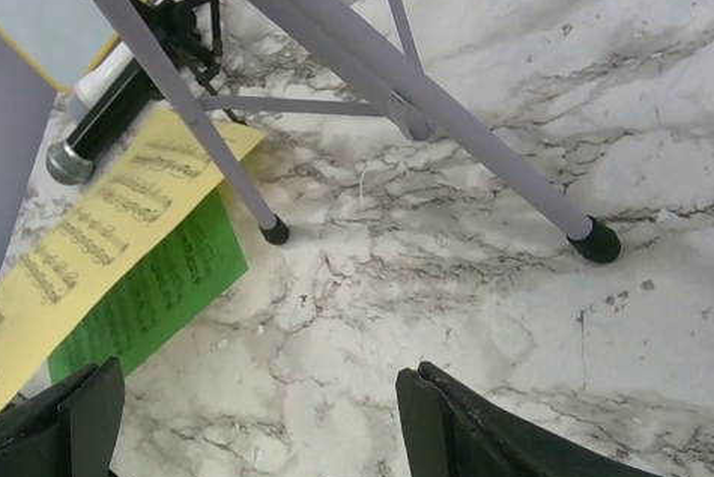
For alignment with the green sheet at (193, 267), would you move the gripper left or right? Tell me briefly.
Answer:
Left, judging by the image.
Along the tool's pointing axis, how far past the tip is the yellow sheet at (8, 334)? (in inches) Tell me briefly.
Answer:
Approximately 7.8 in.
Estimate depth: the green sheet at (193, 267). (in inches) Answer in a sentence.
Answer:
I'd say 20.9 in.
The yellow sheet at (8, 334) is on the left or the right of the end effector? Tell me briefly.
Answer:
Going by the photo, left.
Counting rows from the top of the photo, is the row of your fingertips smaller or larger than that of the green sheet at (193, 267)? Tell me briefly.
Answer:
The row number is larger for the fingertips.
